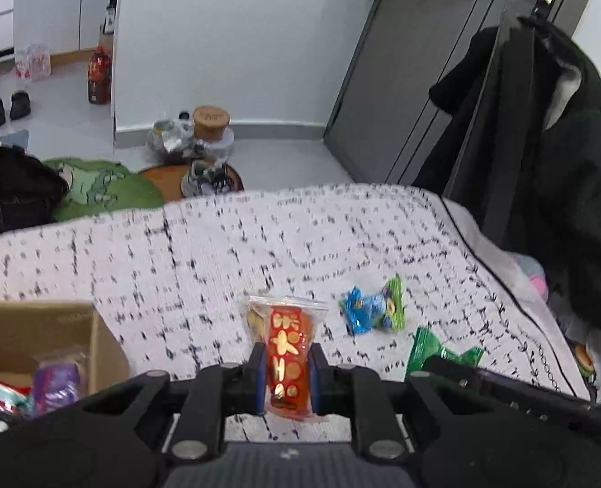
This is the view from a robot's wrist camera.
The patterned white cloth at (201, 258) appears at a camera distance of 31.5 centimeters.
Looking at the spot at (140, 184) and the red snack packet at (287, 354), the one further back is the spot at (140, 184).
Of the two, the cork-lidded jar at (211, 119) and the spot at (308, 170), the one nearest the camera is the cork-lidded jar at (211, 119).
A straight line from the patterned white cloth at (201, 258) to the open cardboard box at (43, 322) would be 17.2 centimeters long.
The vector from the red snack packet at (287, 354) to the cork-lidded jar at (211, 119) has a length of 114.0 centimeters.
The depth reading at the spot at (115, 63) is 94.3 centimeters.
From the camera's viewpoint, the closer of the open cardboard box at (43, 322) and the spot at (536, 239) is the open cardboard box at (43, 322).
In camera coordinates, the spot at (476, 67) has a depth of 52.0 centimeters.
